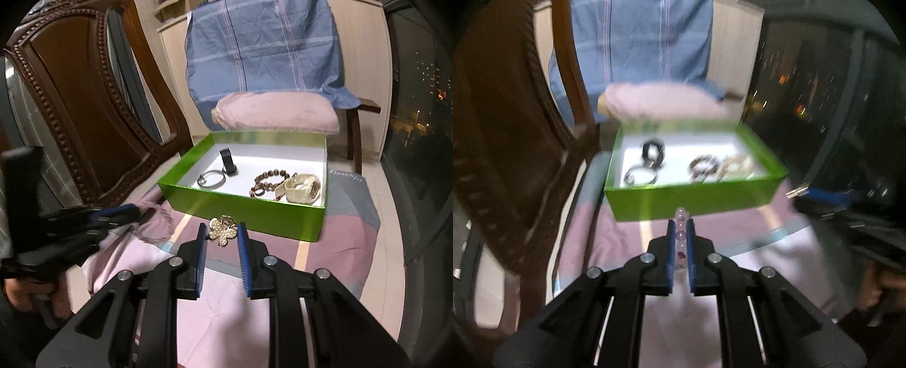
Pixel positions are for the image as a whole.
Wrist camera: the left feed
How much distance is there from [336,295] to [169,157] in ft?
1.31

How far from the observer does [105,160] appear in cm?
27.1

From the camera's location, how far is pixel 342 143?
3.136ft

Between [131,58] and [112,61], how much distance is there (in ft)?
0.52

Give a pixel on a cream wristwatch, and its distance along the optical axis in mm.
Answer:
(302, 187), 250 mm

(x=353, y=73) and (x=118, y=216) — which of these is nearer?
(x=118, y=216)

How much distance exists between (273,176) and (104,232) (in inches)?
12.24

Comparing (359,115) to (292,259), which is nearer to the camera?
(292,259)

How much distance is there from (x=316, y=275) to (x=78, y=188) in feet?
1.12

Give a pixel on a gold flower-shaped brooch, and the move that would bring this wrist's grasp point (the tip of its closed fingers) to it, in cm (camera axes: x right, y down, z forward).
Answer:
(222, 233), offset (-0.2, 0.1, 0.0)

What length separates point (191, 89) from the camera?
0.94 meters

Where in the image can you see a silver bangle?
[211, 179]

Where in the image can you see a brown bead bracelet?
(268,181)

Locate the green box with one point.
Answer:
(243, 210)

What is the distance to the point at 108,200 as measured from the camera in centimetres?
27.4

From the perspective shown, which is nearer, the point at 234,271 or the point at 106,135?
the point at 234,271

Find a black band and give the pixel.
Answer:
[228,166]

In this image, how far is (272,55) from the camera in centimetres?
75.9

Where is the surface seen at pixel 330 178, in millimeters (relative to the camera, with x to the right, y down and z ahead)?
(207, -11, 292)

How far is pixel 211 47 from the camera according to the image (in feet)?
2.75

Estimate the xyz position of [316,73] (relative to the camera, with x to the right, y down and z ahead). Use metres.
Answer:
(0.506, -0.607, 0.707)

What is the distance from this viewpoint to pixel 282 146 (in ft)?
1.18

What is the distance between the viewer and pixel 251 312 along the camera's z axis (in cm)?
16.4
